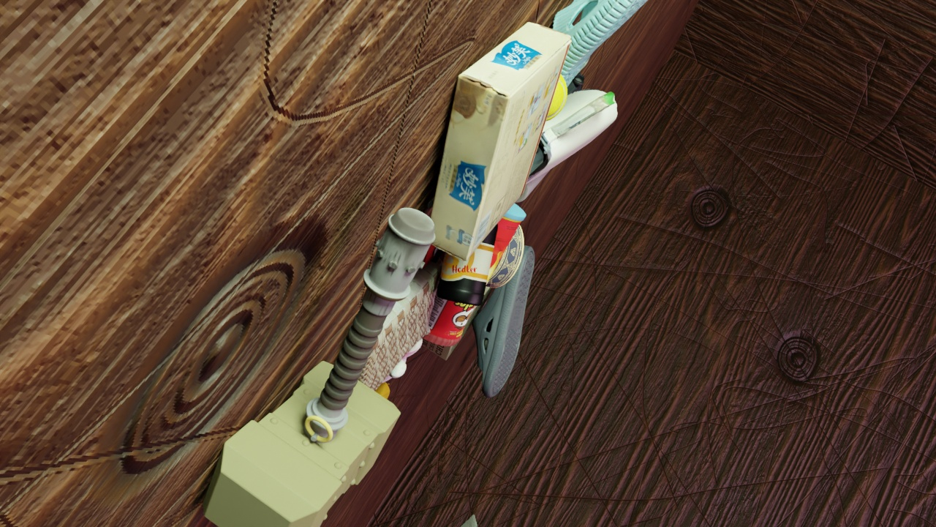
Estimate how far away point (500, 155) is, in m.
0.672
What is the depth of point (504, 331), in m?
1.100
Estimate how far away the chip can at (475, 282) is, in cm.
93.7
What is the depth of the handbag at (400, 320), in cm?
82.6
